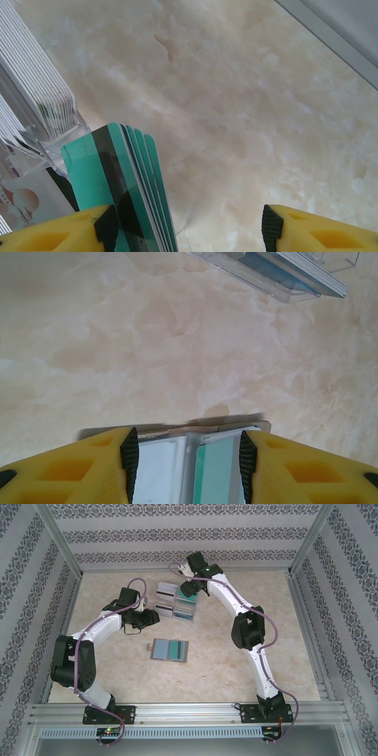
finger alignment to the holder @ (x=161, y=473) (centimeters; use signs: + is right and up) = (-1.9, -9.5)
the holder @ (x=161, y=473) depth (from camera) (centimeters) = 19.3
